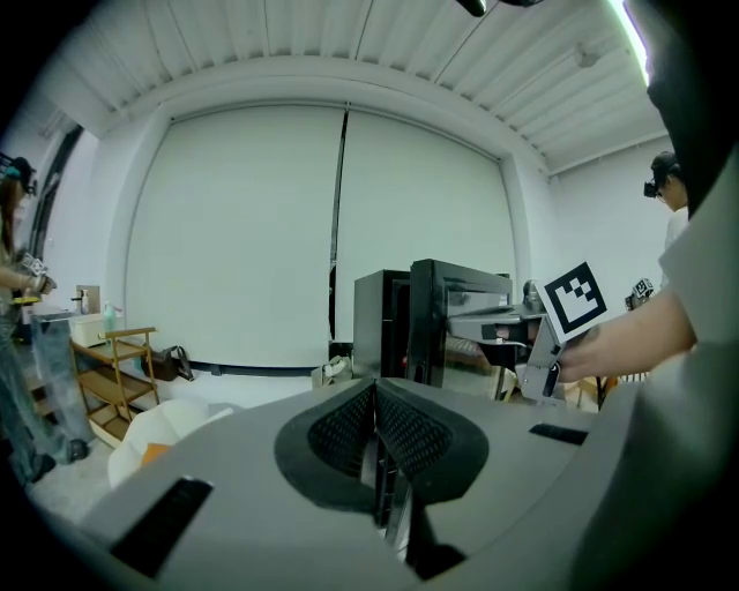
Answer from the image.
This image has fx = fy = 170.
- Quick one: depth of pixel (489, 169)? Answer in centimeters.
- Roughly 142.5 cm.
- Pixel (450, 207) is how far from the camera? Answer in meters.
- Roughly 1.283 m.
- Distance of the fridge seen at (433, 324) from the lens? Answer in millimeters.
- Roughly 227 mm.
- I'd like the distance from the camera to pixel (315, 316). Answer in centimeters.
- Roughly 105.6 cm.
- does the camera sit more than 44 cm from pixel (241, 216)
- Yes.
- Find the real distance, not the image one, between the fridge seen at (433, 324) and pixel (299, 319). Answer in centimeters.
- Roughly 96.7 cm.
